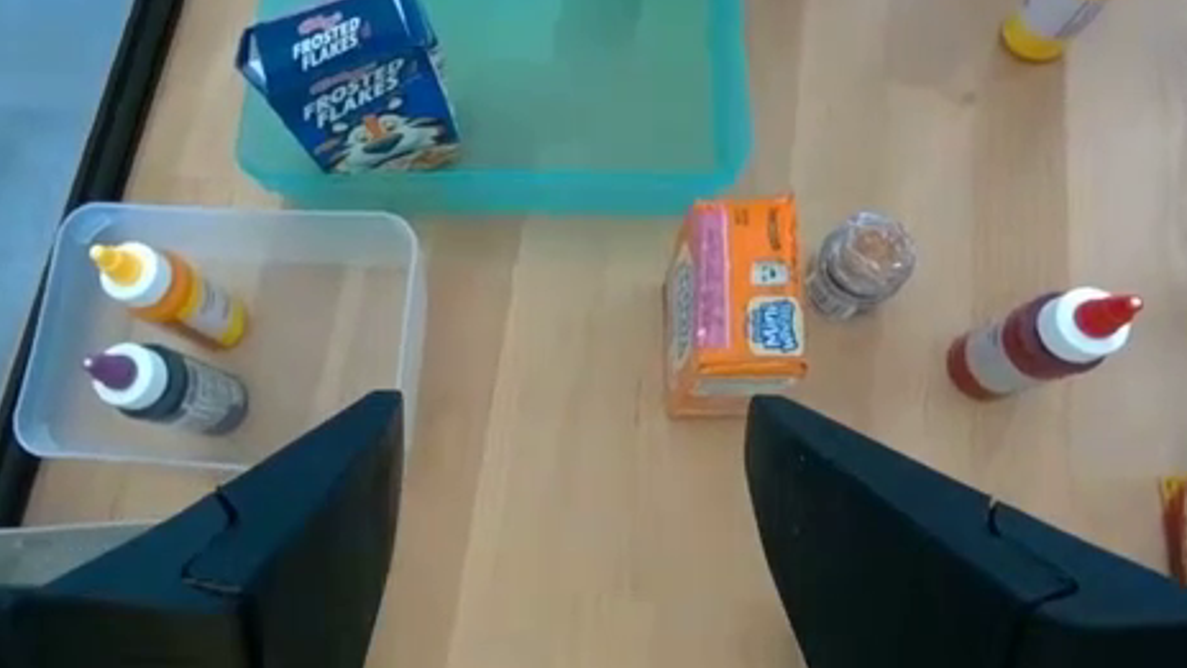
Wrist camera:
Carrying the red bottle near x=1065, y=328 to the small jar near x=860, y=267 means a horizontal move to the left in the frame.
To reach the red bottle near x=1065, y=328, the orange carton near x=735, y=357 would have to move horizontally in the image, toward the right.
